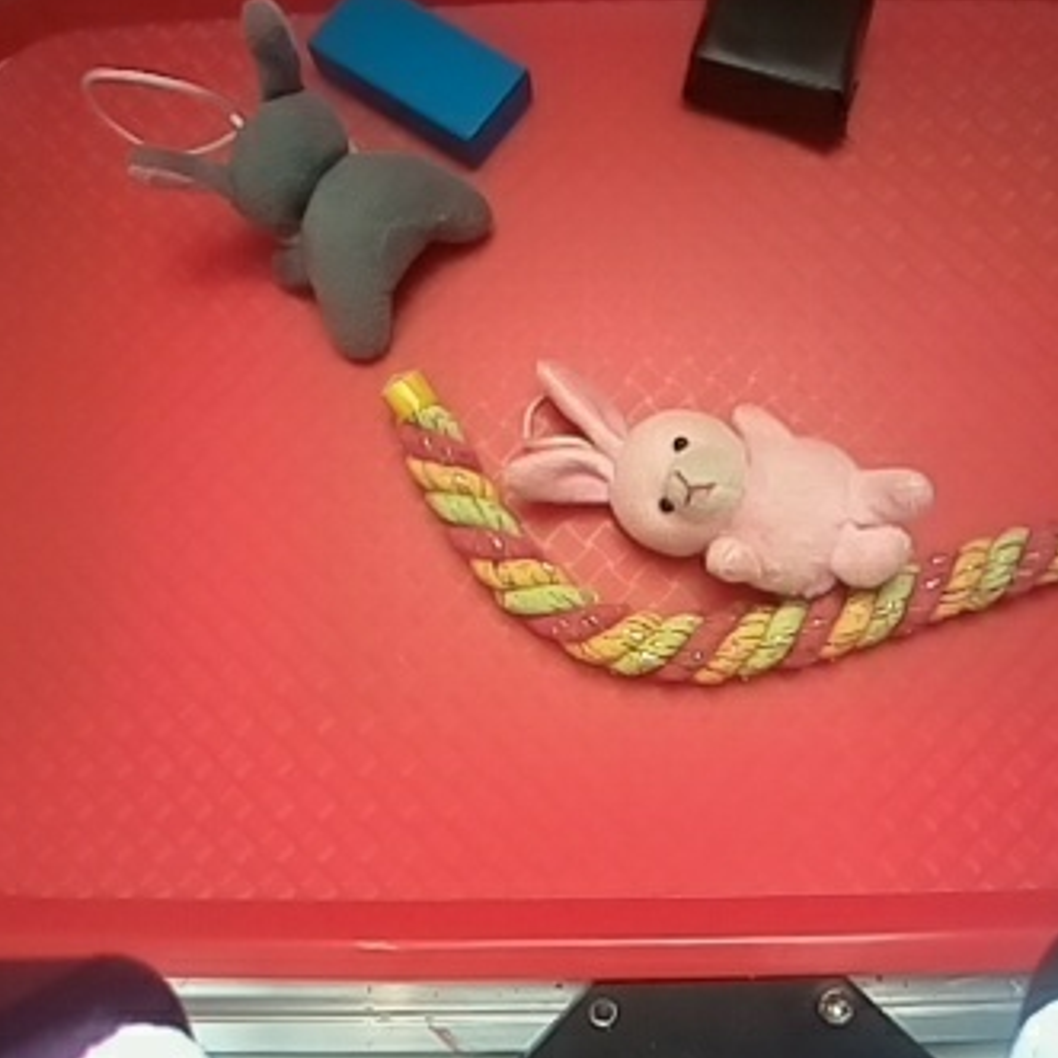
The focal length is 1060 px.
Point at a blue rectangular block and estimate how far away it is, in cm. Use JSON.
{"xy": [423, 59], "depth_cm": 32.0}
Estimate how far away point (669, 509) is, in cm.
29.8
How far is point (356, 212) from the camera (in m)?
0.298
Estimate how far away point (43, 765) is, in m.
0.314
